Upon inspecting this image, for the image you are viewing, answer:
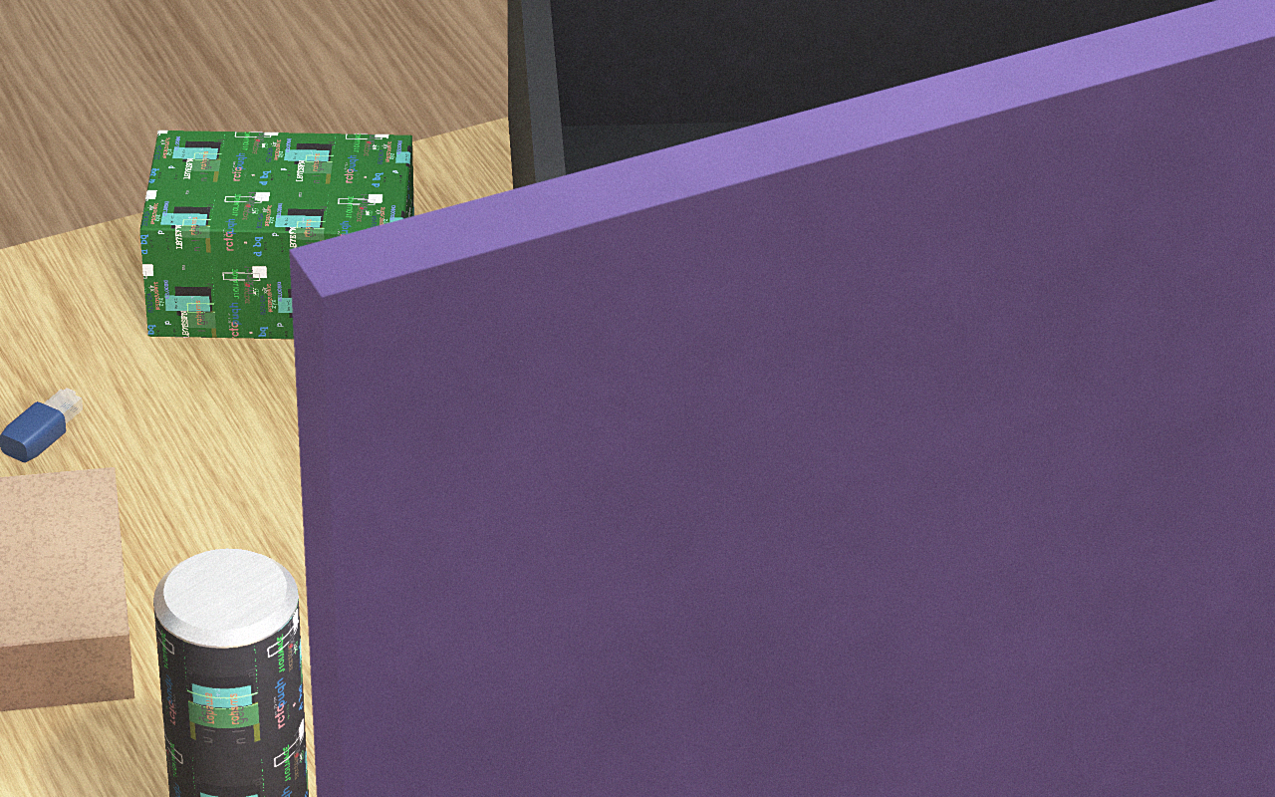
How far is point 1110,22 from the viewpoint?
1859 millimetres

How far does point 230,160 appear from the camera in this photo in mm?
1749

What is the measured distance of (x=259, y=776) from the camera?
4.727 feet

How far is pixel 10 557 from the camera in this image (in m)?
1.573

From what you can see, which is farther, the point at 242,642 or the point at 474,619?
the point at 242,642

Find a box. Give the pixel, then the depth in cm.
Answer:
[253, 218], 171.5 cm

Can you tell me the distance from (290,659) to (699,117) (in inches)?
21.17

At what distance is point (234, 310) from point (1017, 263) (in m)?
0.806

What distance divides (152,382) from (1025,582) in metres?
0.742

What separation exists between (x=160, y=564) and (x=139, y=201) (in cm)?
142.9

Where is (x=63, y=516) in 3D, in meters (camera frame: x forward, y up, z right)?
(1.593, -0.049, -0.237)

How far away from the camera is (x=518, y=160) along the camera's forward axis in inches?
69.01

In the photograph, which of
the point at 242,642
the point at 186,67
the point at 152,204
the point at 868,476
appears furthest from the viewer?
the point at 186,67

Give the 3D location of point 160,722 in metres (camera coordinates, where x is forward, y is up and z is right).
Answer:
(1.551, -0.130, -0.192)

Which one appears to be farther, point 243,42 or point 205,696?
point 243,42

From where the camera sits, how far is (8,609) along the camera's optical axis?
154.8cm

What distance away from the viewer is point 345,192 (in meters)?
1.731

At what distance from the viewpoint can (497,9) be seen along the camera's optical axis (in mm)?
3245
